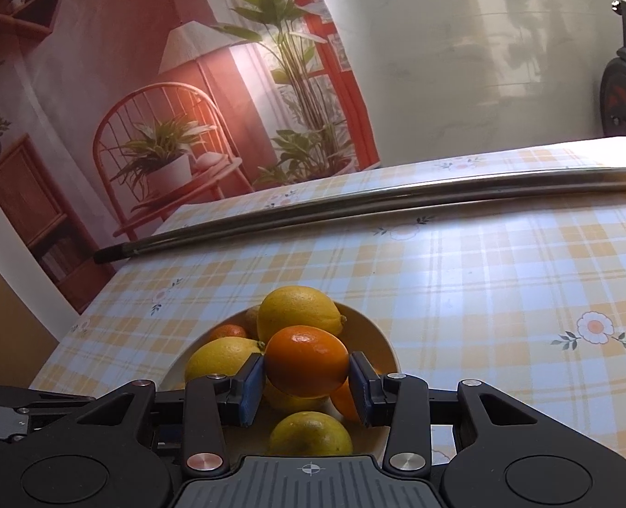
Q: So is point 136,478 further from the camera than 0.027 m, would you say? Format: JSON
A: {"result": true}
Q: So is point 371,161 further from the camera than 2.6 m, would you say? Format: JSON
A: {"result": false}
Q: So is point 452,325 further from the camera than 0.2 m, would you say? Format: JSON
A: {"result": true}
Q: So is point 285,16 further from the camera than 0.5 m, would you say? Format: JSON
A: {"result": true}
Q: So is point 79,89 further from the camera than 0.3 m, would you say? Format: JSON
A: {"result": true}
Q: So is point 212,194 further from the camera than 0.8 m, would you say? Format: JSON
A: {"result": true}
